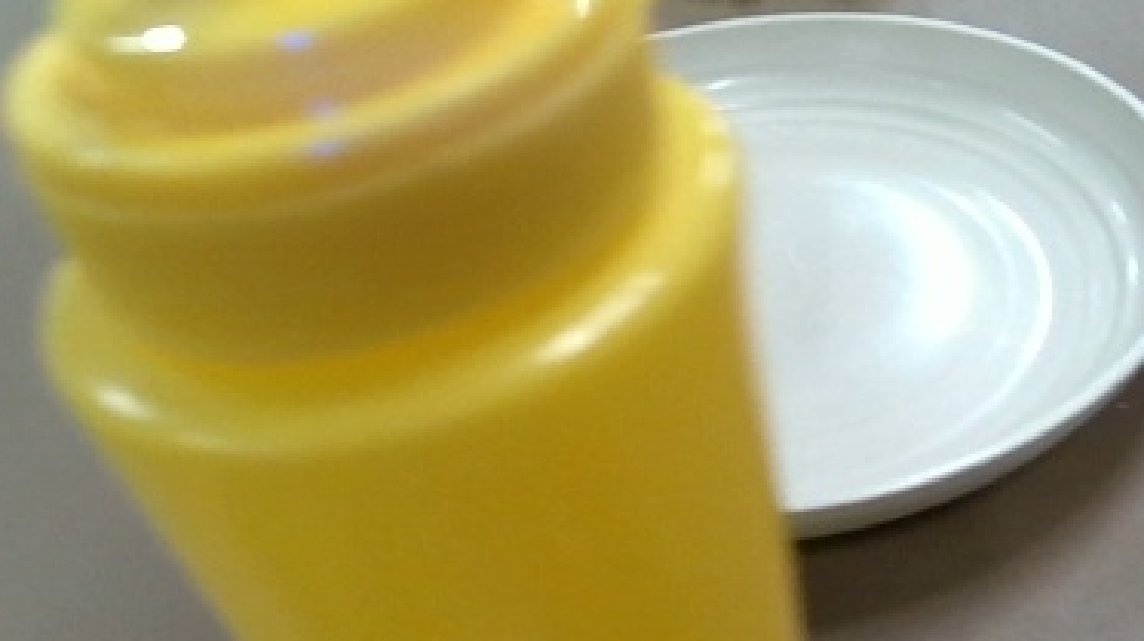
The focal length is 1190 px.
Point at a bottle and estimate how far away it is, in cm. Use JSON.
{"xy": [391, 326], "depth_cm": 6.6}
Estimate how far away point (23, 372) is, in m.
0.310
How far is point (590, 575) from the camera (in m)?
0.073
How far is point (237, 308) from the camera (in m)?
0.065
